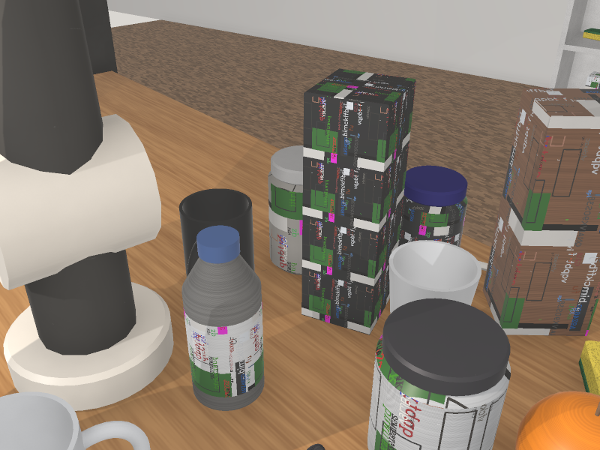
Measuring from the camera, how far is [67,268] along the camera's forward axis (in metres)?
0.431

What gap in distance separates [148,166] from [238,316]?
4.94 inches

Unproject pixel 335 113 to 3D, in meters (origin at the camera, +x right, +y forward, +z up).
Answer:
(0.027, 0.458, 0.085)

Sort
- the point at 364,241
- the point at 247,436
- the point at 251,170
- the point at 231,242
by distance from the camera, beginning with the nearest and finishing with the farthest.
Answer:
the point at 231,242, the point at 247,436, the point at 364,241, the point at 251,170

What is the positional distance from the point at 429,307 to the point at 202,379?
0.181 metres

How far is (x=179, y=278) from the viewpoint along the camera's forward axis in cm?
62.2

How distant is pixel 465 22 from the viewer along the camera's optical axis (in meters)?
3.649

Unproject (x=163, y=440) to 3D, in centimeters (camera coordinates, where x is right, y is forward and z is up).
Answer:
(-10.1, 44.5, -16.0)

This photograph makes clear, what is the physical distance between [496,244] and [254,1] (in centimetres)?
427.2

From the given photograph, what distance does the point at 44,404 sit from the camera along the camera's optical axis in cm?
36.6

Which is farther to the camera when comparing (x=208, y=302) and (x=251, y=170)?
(x=251, y=170)

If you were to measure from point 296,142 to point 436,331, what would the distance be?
247.1 cm

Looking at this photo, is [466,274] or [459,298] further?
[466,274]

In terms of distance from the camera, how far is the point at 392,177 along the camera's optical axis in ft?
1.619

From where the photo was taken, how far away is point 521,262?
20.01 inches

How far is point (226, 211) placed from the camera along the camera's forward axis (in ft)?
1.932

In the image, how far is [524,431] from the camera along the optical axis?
15.39 inches
